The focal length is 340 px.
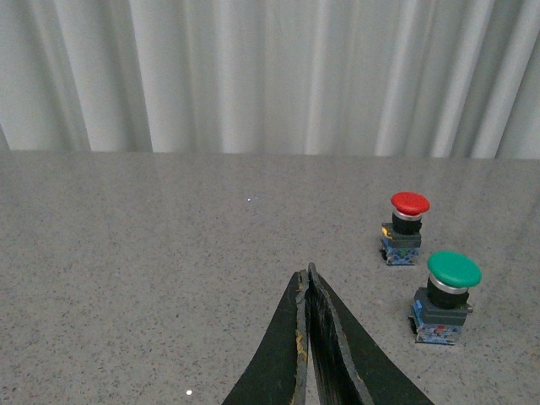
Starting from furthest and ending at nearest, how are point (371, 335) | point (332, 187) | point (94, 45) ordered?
1. point (94, 45)
2. point (332, 187)
3. point (371, 335)

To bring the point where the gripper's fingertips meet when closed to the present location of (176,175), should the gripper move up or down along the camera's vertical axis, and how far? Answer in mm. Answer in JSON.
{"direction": "up", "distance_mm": 77}

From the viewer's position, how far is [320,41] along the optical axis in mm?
565

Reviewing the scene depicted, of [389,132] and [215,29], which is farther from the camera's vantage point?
[389,132]

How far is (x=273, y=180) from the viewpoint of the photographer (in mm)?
566

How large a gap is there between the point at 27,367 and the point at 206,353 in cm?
14.0

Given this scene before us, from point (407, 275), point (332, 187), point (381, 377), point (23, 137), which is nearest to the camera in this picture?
point (381, 377)

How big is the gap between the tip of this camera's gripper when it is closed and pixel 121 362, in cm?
23.3

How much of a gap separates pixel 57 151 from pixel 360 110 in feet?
1.996

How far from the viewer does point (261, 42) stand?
0.589 meters

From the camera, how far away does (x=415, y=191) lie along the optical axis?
53.0cm

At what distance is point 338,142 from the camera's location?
66.7cm

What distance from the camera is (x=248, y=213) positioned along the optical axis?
0.470 m

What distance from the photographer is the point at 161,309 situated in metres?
0.316

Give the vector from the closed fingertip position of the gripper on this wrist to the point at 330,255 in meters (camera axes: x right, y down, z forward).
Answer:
(0.061, 0.034, 0.288)

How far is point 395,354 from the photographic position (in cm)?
27.5

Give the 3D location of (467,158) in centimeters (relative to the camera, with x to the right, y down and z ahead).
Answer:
(39.3, -9.8, 66.3)

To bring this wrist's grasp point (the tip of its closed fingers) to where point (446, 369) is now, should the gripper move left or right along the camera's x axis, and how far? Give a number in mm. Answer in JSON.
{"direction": "right", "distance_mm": 131}

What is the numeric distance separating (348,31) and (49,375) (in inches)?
24.24

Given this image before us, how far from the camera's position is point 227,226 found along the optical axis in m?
0.440

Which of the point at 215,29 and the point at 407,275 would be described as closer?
the point at 407,275

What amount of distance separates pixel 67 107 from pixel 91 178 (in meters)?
0.206

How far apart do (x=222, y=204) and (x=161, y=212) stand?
0.086m

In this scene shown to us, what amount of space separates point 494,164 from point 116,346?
2.266 ft

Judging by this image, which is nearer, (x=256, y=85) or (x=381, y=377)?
(x=381, y=377)

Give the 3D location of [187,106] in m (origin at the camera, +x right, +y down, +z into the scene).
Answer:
(-0.158, -0.195, 0.648)

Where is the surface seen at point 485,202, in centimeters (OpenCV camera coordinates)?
(32.5, -0.8, 50.3)
